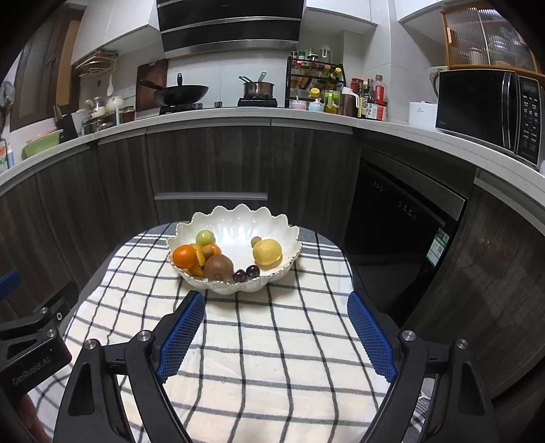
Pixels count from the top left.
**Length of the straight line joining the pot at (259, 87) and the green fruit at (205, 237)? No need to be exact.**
880 mm

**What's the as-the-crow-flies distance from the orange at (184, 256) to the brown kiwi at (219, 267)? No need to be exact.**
67 mm

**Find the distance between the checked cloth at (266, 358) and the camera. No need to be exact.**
274 mm

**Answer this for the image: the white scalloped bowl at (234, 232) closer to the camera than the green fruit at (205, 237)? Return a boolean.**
false

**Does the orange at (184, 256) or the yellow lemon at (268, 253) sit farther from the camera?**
the yellow lemon

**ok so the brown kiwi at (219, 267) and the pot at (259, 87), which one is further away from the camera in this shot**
the pot

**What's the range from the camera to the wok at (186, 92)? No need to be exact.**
844 mm

